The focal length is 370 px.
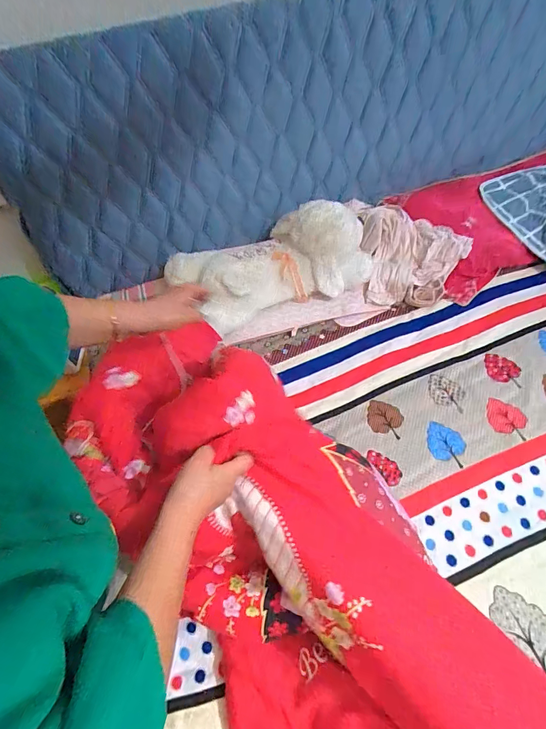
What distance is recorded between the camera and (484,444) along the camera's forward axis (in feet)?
2.464

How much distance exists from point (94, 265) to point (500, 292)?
3.541 feet

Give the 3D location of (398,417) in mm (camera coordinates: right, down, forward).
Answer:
(268, 113, 789)

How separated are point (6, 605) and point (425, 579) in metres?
0.441

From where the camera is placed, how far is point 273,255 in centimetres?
93.0

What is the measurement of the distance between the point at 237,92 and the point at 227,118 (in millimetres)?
53

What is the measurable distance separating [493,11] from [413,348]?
0.970m

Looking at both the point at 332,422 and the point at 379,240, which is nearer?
the point at 332,422

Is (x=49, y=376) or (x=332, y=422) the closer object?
(x=49, y=376)

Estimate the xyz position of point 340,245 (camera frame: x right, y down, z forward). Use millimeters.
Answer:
(170, -298, 929)

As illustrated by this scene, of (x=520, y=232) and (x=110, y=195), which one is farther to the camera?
(x=520, y=232)

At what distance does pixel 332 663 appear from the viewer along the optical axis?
1.740 feet

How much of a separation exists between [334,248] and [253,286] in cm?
21.7

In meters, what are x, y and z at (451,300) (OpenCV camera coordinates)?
(0.469, -0.167, 0.972)

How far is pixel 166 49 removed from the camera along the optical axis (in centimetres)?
72.2

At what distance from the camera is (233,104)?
30.60 inches

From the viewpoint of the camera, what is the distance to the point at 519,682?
0.399 metres

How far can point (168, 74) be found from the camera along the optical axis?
0.746 meters

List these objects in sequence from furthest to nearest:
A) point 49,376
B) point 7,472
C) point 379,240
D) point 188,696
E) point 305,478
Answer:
point 379,240, point 188,696, point 305,478, point 49,376, point 7,472

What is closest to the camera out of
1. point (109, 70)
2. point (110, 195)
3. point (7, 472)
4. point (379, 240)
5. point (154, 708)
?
point (7, 472)

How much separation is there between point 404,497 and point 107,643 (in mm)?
568

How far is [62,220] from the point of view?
34.16 inches

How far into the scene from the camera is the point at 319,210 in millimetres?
907
